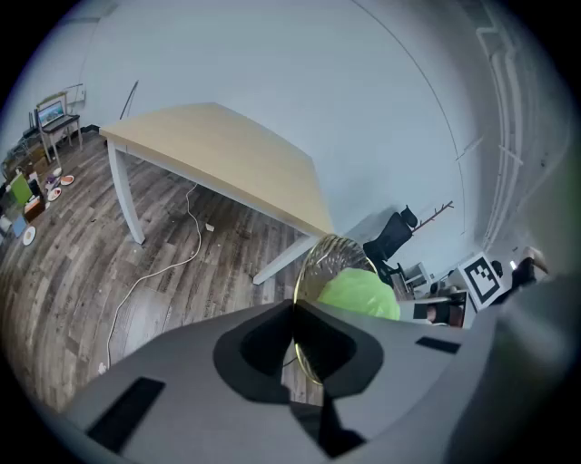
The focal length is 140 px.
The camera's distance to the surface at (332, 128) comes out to 98 cm.
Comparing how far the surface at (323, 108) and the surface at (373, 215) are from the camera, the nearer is the surface at (323, 108).
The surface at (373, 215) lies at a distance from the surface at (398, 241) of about 48 cm.
